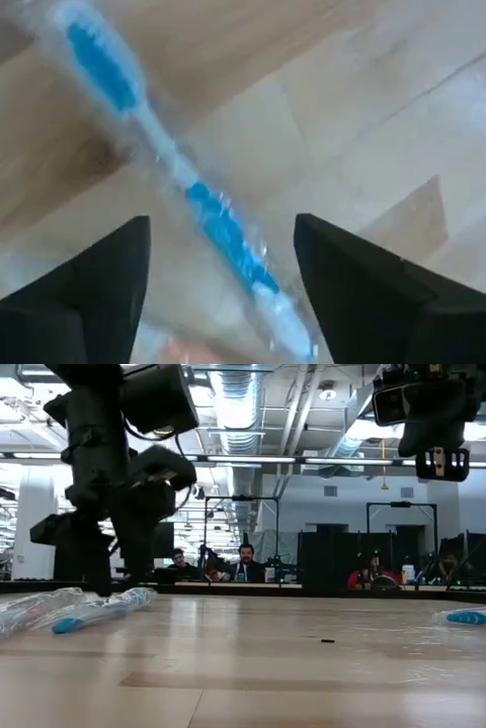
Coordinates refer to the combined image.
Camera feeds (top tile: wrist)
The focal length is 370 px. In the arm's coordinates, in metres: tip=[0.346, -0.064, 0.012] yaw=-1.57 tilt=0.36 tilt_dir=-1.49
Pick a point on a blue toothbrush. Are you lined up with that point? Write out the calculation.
Blue toothbrush: at (219, 225)
Spot straight below the gripper: (201, 200)
Error right in the picture: about 0.007 m
Error up in the picture: about -0.012 m
Picture right, in the arm's axes = (cos(yaw), sin(yaw)) = (cos(-1.57), sin(-1.57)) = (0.001, -1.000)
Picture up, in the arm's axes = (-sin(yaw), cos(yaw)) = (1.000, 0.001)
Move = error right * picture right + error up * picture up = 0.007 * (0.001, -1.000) + (-0.012) * (1.000, 0.001) = (-0.012, -0.007) m
Goal = tip + move = (0.346, -0.064) + (-0.012, -0.007) = (0.334, -0.071) m
Distance to move = sqrt((-0.012)^2 + (-0.007)^2) = 0.014 m
Lined up (within 0.02 m)? 0.014 < 0.02, so yes
